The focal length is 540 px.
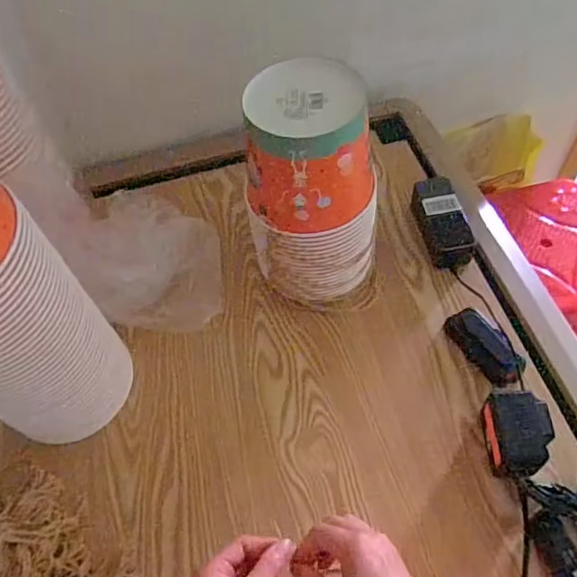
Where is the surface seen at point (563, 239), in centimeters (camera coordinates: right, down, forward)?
(49.6, -8.8, 97.1)

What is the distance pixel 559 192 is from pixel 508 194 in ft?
0.300

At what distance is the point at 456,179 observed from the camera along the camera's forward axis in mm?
847

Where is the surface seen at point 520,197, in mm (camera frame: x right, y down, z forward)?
(453, -178, 1052)

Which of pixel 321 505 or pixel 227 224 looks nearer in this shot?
pixel 321 505

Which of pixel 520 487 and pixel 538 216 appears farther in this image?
pixel 538 216

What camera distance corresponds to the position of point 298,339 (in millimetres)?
707

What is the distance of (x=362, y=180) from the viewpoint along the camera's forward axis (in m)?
0.598

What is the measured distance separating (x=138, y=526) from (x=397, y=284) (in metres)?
0.440

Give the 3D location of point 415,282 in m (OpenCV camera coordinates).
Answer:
(0.175, -0.009, 0.743)

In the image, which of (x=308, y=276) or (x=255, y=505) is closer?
(x=255, y=505)

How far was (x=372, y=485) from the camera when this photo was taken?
598mm

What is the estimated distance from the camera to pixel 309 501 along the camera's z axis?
0.591 m

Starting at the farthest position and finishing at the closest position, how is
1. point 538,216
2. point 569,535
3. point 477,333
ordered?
point 538,216
point 477,333
point 569,535

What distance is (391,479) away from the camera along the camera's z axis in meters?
0.601

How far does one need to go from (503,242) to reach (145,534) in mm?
610

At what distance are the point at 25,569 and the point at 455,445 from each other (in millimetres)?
472

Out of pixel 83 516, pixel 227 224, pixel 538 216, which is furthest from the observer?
pixel 538 216

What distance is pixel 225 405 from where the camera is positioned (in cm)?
66.8

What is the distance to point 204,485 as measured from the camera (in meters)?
0.618

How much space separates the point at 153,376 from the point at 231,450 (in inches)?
5.69

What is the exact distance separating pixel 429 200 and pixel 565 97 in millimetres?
703

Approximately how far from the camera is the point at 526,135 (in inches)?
44.81
